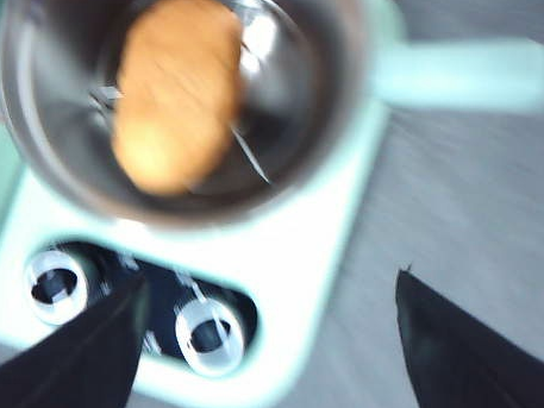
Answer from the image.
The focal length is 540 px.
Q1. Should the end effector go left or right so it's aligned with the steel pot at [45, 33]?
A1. Left!

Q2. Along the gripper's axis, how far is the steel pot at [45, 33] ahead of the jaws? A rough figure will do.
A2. 5 in.

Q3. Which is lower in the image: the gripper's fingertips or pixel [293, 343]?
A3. Pixel [293, 343].

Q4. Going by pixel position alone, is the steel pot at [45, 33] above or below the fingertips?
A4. Above.

